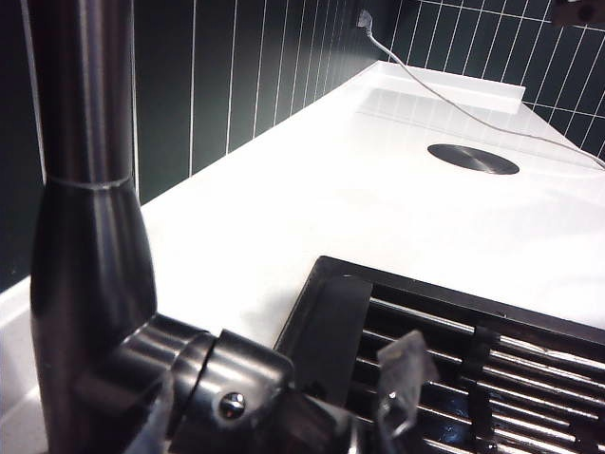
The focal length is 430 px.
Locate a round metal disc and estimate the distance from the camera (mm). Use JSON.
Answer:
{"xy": [474, 157], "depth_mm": 820}

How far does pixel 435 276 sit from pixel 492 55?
162.1 centimetres

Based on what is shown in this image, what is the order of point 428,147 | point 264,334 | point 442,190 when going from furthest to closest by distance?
point 428,147
point 442,190
point 264,334

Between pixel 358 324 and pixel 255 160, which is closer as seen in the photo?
pixel 358 324

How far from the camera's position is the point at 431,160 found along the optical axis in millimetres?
766

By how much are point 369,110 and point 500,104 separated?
27.94 inches

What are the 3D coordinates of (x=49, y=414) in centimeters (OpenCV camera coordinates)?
(-9.3, 6.9, 16.0)

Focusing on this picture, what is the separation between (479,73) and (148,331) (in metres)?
1.883

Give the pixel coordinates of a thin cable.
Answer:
[449,102]

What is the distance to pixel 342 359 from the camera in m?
0.276

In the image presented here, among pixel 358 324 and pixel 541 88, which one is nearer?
pixel 358 324

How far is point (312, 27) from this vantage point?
651 mm

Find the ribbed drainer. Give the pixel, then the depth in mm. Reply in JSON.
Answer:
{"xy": [492, 380], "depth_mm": 351}

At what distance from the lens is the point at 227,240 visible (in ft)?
1.320

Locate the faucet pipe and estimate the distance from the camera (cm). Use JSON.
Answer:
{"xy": [87, 236], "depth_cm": 13.2}

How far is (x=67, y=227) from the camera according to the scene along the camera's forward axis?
13.0cm

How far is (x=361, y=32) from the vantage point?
112.1 cm

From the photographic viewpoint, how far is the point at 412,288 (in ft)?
1.208

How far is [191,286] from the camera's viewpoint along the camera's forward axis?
0.332m

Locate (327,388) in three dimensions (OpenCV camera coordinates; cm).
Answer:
(1.4, 9.5, 25.3)

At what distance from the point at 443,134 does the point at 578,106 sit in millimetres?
1092
